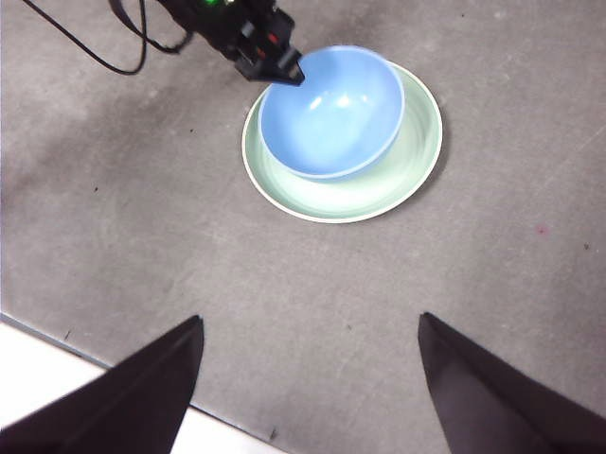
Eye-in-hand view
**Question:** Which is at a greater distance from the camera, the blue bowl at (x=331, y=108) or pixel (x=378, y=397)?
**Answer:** the blue bowl at (x=331, y=108)

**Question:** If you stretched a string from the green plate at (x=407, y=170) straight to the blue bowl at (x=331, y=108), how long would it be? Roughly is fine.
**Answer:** 110 mm

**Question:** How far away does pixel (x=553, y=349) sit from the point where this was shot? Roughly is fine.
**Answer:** 347 mm

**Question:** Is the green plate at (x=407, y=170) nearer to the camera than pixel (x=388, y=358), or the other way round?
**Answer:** pixel (x=388, y=358)

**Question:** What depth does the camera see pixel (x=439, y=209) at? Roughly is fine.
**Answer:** 409 mm

